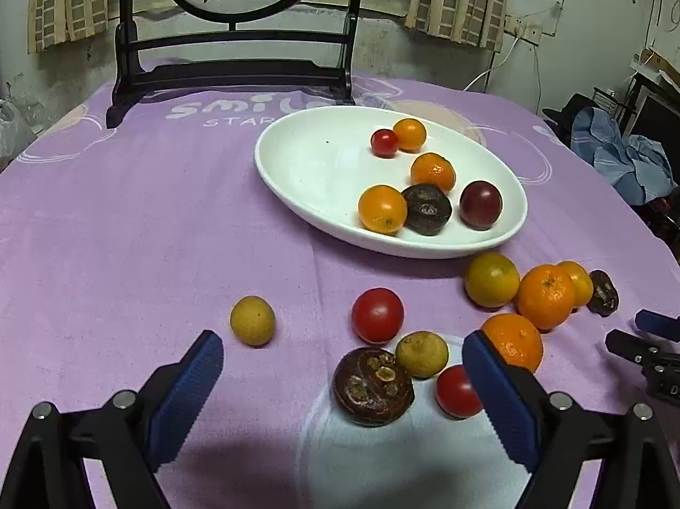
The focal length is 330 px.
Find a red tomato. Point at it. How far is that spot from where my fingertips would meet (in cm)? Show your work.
Where the fingertips would meet: pixel (340, 328), depth ≈ 13.1 cm
Red tomato: pixel (378, 309), depth ≈ 17.3 cm
Ahead = object depth - fingertip depth = 17.3 - 13.1 = 4.2 cm
Right of the fingertips ≈ 2.0 cm
Down from the fingertips ≈ 0.1 cm
Distance = sqrt(ahead^2 + right^2 + down^2) = sqrt(4.2^2 + 2.0^2 + 0.1^2) = 4.7 cm
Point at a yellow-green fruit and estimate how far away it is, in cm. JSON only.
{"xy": [254, 322], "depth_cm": 16.1}
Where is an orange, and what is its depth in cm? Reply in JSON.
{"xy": [514, 336], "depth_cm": 15.8}
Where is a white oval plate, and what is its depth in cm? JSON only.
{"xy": [316, 158], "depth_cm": 32.1}
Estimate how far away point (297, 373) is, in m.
0.164
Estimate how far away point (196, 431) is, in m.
0.129
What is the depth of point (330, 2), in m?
0.836
